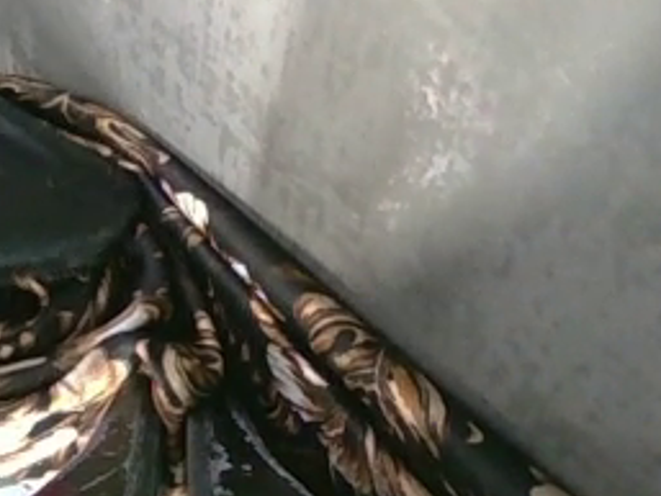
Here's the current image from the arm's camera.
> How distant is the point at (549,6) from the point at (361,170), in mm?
Roughly 31 mm in a straight line.
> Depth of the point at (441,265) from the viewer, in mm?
Roughly 96 mm.
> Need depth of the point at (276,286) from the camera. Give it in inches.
Maybe 4.4 in.
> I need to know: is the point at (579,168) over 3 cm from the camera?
yes
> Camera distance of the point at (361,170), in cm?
Somewhere near 9.6 cm.
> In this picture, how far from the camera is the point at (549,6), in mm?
About 69 mm from the camera.
